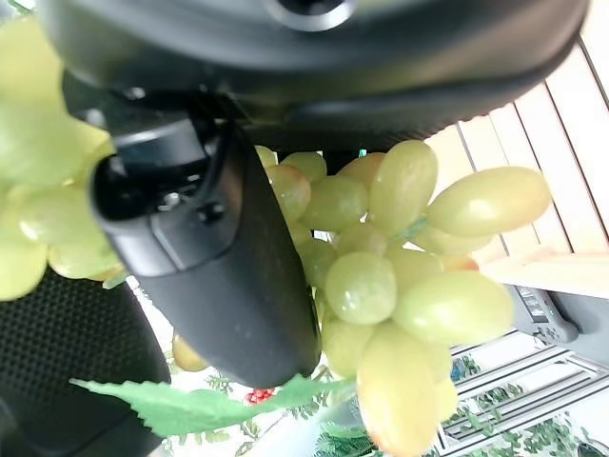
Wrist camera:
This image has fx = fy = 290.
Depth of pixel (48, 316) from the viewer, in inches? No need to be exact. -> About 4 inches
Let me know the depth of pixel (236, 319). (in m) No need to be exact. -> About 0.06 meters
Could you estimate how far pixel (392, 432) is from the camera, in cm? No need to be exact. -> About 7 centimeters
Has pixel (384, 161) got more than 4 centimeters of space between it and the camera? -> Yes
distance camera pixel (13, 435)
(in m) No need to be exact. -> About 0.10 meters
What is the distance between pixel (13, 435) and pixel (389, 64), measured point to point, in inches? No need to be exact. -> About 6 inches
